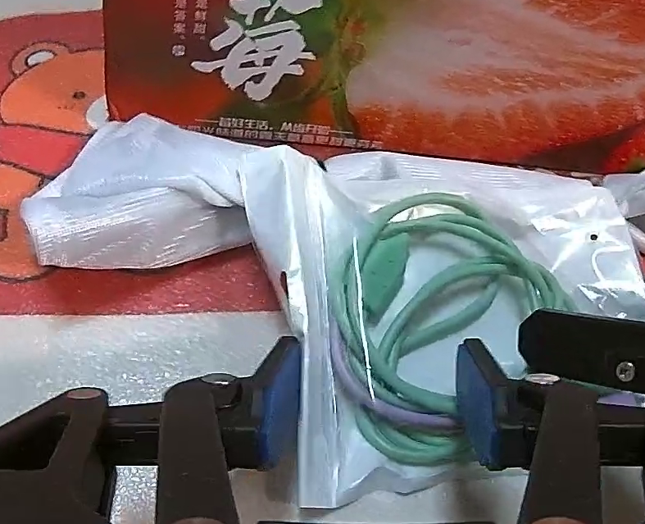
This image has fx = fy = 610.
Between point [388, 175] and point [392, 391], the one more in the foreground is point [392, 391].
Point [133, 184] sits 179 millimetres from the camera.
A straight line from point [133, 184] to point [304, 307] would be 65 millimetres long.
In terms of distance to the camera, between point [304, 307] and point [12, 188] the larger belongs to point [12, 188].
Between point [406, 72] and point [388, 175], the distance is 40 millimetres.
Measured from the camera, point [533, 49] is 208 millimetres away.
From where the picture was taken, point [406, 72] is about 215 millimetres away.
